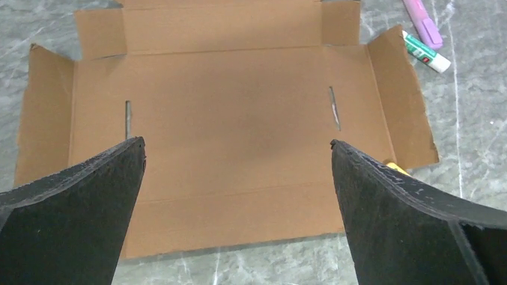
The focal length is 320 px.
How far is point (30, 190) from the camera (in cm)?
8.7
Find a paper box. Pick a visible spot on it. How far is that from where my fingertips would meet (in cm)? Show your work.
Where the fingertips would meet: pixel (236, 145), depth ≈ 14.9 cm
Paper box: pixel (225, 98), depth ≈ 40.6 cm
Ahead = object depth - fingertip depth = 40.6 - 14.9 = 25.7 cm
Right of the fingertips ≈ -2.4 cm
Down from the fingertips ≈ -2.9 cm
Total distance = √(ahead² + right² + down²) = √(25.7² + (-2.4)² + (-2.9)²) = 26.0 cm
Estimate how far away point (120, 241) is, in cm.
12.3
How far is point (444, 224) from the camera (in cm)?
6.3
